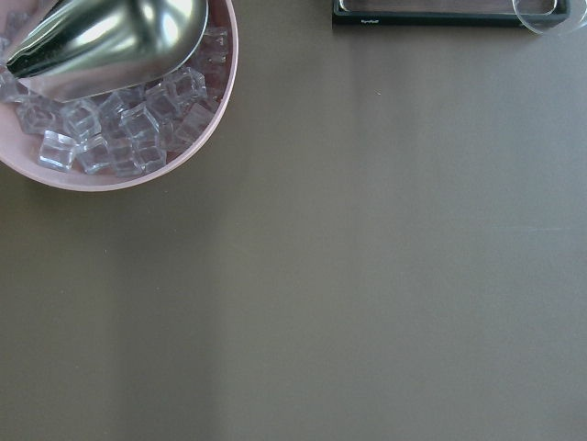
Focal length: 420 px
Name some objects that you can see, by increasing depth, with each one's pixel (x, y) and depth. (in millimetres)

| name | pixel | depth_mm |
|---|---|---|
| metal ice scoop | [69, 50] | 284 |
| pink bowl | [18, 151] | 310 |
| clear ice cube | [5, 41] | 311 |
| clear ice cube | [215, 39] | 313 |
| clear ice cube | [16, 20] | 314 |
| clear ice cube | [196, 120] | 317 |
| clear ice cube | [11, 91] | 320 |
| clear ice cube | [186, 84] | 321 |
| clear ice cube | [57, 152] | 322 |
| clear ice cube | [80, 117] | 323 |
| clear ice cube | [131, 97] | 323 |
| clear ice cube | [160, 102] | 324 |
| clear ice cube | [36, 116] | 325 |
| clear ice cube | [138, 122] | 327 |
| clear ice cube | [167, 140] | 327 |
| clear ice cube | [150, 157] | 332 |
| clear ice cube | [93, 153] | 332 |
| clear ice cube | [125, 163] | 333 |

